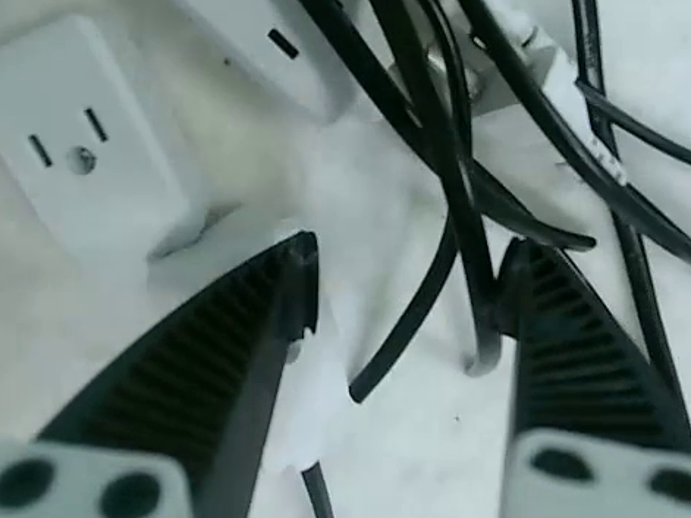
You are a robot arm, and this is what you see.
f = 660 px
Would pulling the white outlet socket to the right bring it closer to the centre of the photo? yes
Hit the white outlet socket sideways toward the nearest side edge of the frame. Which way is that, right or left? left
